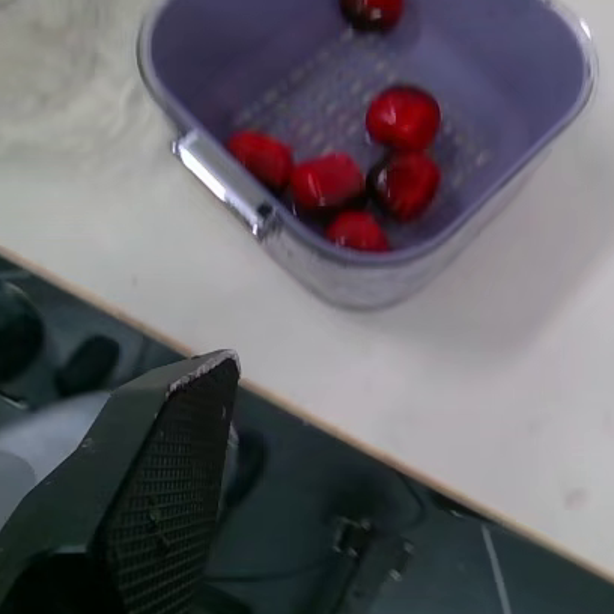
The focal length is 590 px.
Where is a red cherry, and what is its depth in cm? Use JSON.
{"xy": [405, 113], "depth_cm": 25.1}
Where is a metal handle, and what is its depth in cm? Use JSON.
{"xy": [200, 155], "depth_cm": 20.0}
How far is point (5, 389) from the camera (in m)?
0.83
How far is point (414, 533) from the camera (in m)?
0.89
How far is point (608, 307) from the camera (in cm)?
28.0
